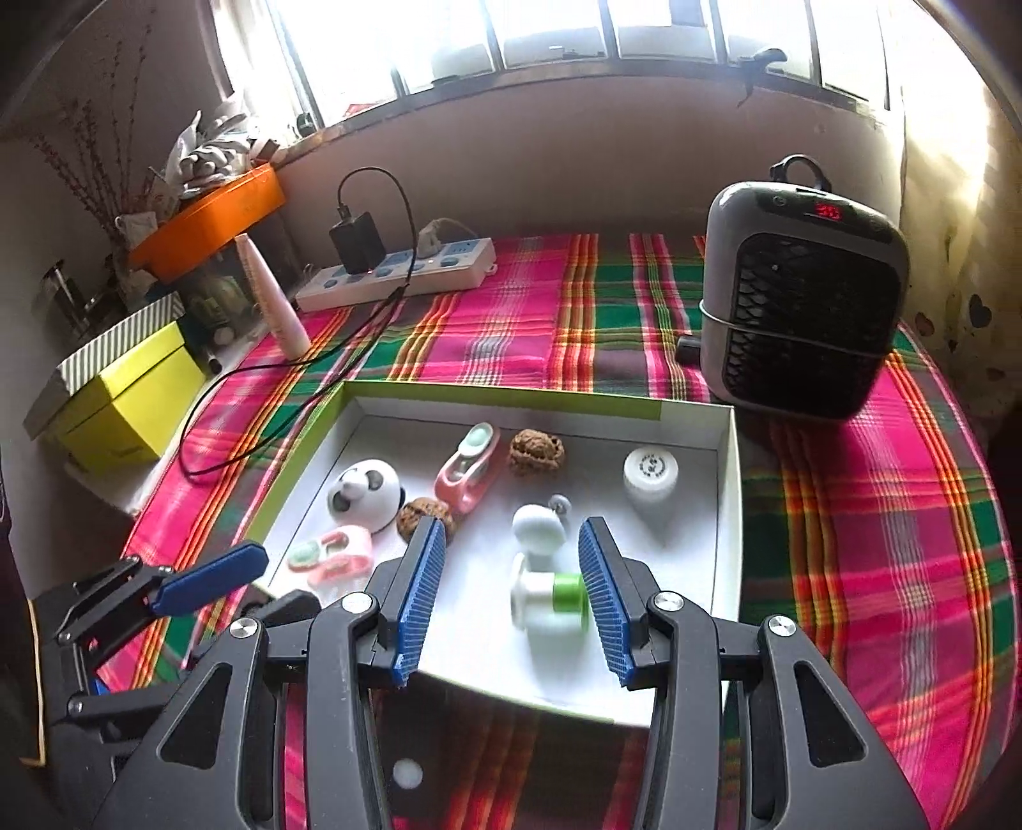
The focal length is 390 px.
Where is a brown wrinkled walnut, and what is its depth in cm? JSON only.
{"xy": [534, 451], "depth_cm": 19.0}
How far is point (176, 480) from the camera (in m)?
0.288
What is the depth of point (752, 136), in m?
0.303
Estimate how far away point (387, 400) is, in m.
0.250
